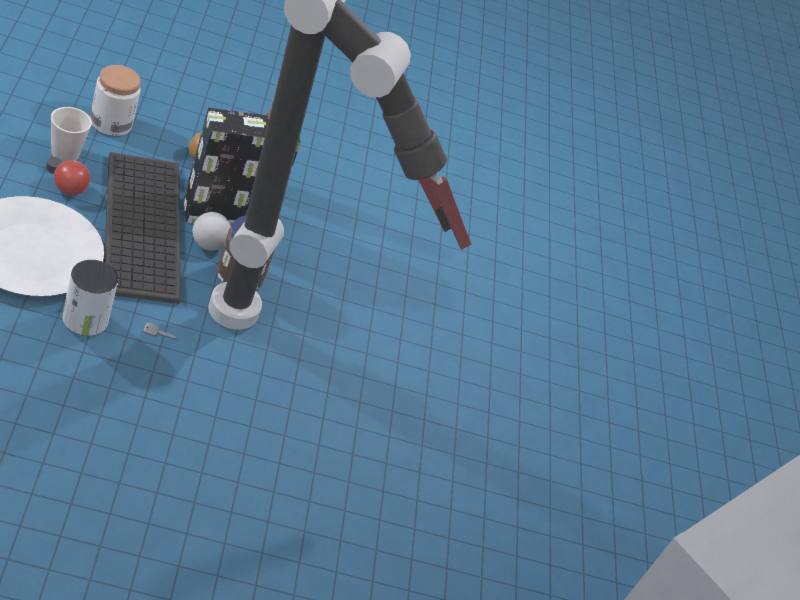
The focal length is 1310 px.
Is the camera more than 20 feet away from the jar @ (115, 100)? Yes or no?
No.
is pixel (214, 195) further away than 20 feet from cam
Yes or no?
No.
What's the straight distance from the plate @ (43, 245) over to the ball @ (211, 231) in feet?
0.9
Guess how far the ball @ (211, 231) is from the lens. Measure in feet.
7.6
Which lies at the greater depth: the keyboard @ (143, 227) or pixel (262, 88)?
pixel (262, 88)
